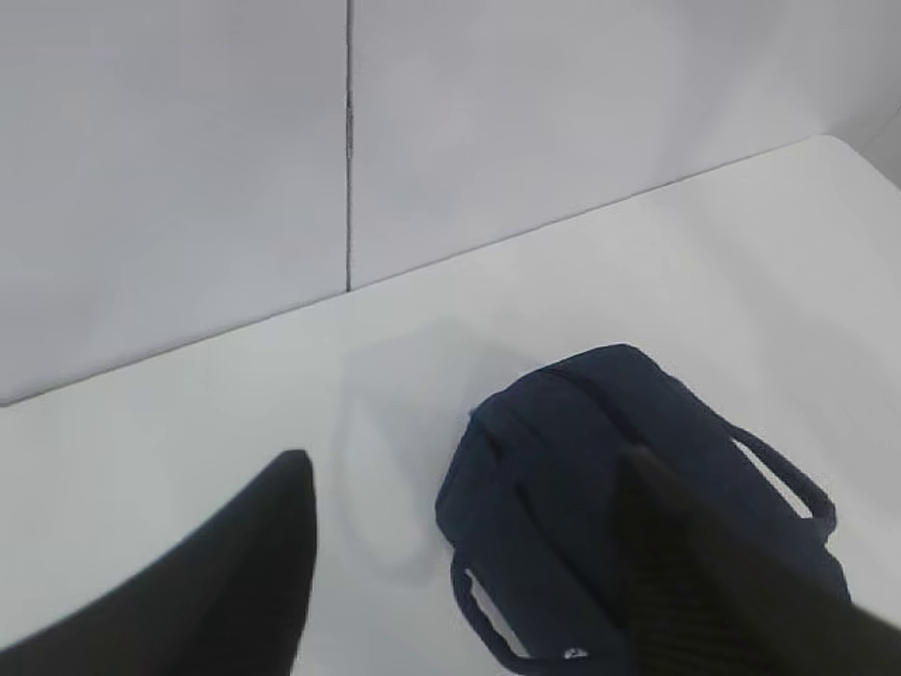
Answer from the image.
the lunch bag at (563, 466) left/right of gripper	right
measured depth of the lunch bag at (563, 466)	15.6 inches
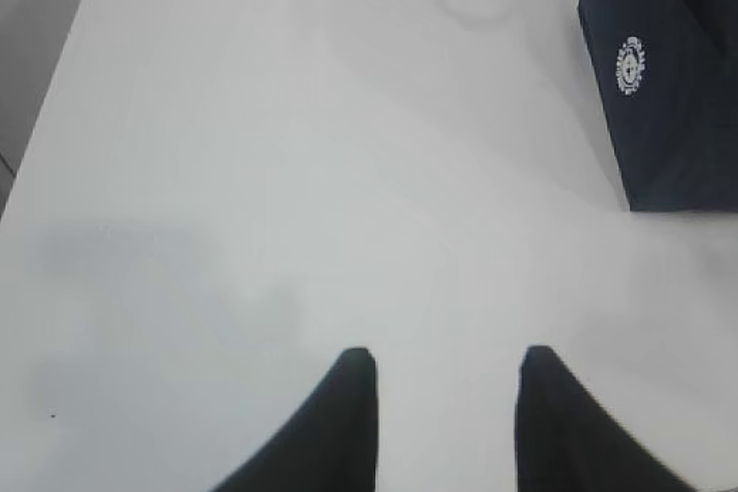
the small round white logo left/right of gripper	right
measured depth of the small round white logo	16.1 inches
